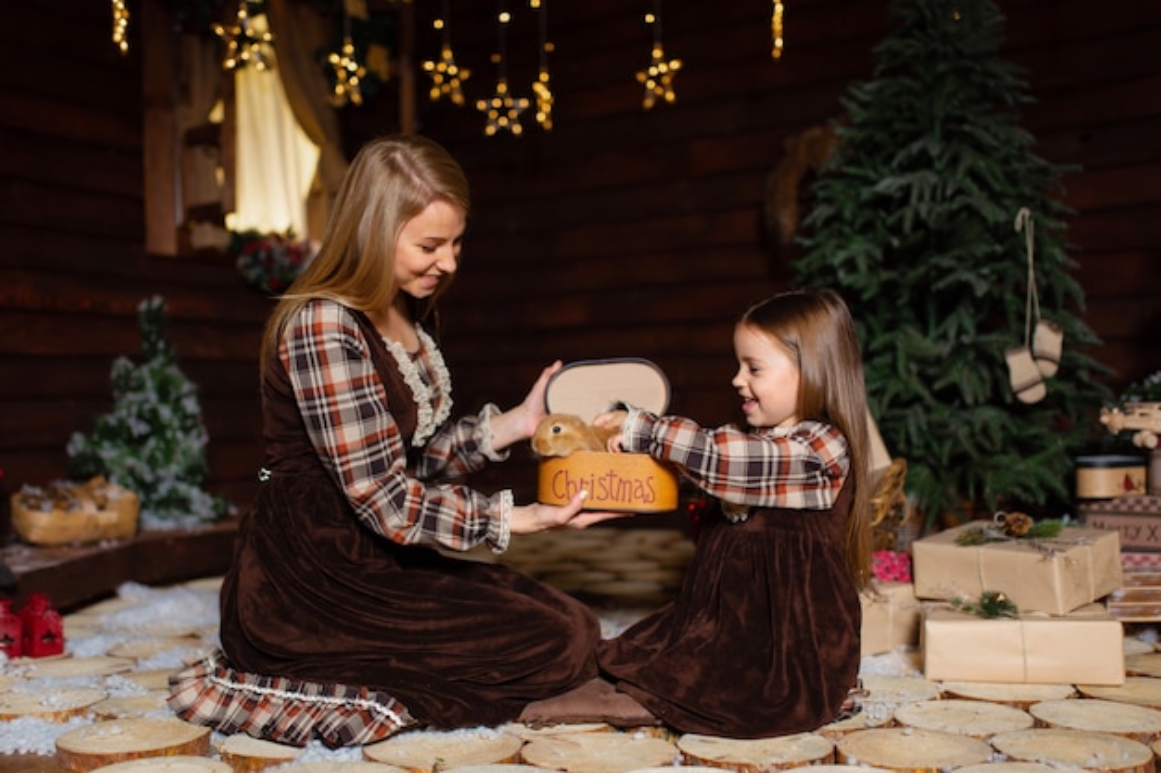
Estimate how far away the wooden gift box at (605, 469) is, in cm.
233.8
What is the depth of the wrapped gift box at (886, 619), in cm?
294.1
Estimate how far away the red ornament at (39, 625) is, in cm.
303.9
